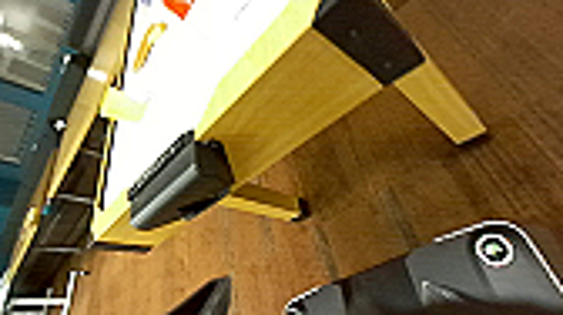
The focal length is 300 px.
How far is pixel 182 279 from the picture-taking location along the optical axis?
1.939 meters

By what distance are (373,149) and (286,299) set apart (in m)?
0.711

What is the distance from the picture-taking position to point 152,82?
749 millimetres

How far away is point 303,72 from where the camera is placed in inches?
13.40

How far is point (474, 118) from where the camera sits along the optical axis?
0.779 m

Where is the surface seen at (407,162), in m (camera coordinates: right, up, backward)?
(0.426, -0.017, -1.022)

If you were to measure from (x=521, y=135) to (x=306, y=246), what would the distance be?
81.5 centimetres

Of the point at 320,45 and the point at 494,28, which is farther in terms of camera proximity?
the point at 494,28

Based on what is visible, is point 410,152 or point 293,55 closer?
point 293,55

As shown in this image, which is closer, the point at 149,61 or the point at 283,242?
the point at 149,61

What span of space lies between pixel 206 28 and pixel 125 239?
19.48 inches

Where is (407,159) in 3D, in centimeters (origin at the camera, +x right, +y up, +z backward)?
(42.7, -0.6, -102.6)

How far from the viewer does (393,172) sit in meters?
1.047

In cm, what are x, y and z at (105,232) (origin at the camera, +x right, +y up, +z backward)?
(-38.4, -16.6, -66.2)

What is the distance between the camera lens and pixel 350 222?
112.5cm

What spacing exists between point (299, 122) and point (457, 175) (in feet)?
2.295

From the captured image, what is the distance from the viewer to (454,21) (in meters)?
1.050

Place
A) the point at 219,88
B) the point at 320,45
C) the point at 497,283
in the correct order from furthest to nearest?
the point at 497,283
the point at 219,88
the point at 320,45

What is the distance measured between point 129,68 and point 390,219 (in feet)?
3.330

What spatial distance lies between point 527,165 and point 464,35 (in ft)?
1.606

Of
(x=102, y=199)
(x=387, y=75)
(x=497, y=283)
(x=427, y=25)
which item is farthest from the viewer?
(x=427, y=25)

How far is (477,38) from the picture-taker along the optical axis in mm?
971

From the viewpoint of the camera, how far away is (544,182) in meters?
0.744
